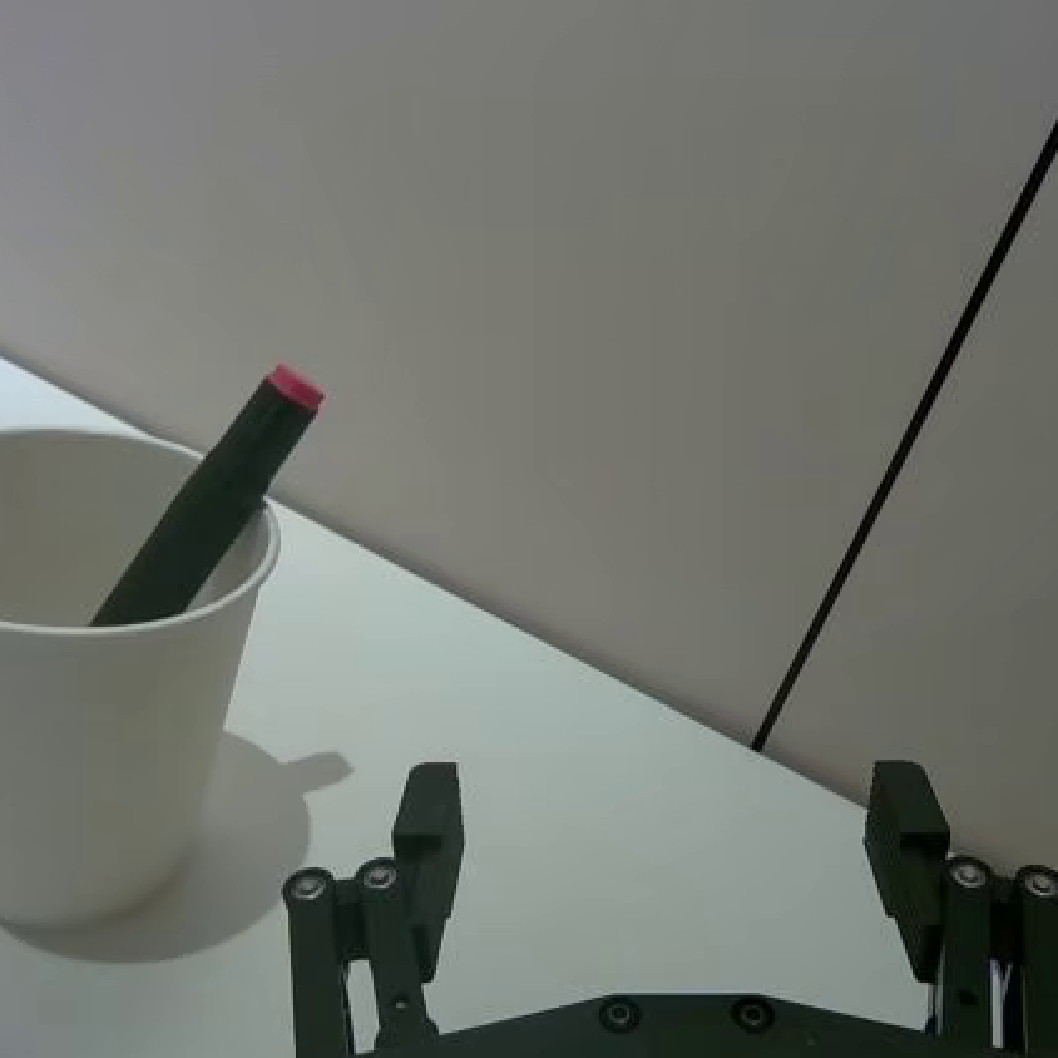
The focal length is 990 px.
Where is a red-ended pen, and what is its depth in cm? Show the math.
Location: (224, 490)
Endpoints: (181, 488), (240, 530)
Size in the image = sqrt((240 - 181)^2 + (530 - 488)^2) = 72 px
True size: about 1.7 cm
Distance = focal length * true size / size in the image = 990 * 1.7 / 72 = 23.4 cm
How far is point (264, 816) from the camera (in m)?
0.311
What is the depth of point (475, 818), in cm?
33.6
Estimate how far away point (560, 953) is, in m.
0.305
